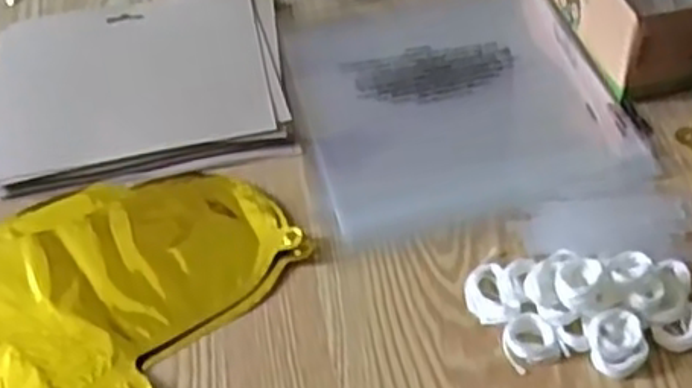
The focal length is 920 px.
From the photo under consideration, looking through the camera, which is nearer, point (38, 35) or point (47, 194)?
point (47, 194)

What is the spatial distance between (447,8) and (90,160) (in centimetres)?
30.1

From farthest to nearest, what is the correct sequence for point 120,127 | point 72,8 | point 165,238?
point 72,8 → point 120,127 → point 165,238

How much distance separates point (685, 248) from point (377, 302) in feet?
0.580

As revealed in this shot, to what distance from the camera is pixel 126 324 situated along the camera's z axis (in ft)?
1.726

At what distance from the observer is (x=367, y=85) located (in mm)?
668

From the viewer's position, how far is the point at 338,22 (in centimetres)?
71.7

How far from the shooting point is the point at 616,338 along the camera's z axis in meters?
0.486

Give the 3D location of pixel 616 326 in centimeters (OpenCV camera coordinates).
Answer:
(14.3, 7.0, 48.8)

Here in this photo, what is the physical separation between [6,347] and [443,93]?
12.97 inches

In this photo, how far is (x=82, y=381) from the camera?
0.498 m

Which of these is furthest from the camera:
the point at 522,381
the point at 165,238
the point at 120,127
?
the point at 120,127

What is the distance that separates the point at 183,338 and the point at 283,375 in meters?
0.064

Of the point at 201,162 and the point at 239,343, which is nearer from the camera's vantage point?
the point at 239,343

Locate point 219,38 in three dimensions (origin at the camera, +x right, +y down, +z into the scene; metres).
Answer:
(-0.095, -0.117, 0.697)

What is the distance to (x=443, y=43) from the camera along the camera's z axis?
0.696 m

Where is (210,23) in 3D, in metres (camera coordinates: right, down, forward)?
(-0.104, -0.131, 0.710)

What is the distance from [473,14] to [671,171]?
22.4cm

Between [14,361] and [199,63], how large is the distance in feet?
0.867

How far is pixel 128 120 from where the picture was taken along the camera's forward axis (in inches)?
25.60

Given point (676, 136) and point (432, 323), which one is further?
point (676, 136)

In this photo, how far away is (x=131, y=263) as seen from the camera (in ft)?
1.828

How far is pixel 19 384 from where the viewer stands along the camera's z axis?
50.2 centimetres
